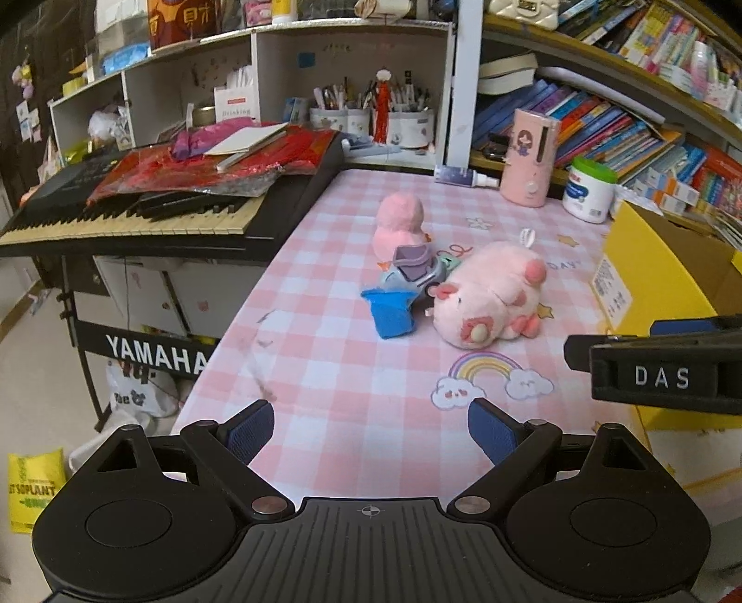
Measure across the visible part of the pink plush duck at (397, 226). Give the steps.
True size: about 4.5 cm
Edge pixels: (376, 228), (421, 224)
Size in pixels = sqrt((421 - 376)^2 + (228 - 224)^2) = 45 px
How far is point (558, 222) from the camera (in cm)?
50.1
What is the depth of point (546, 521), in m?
0.051
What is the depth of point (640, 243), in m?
0.262
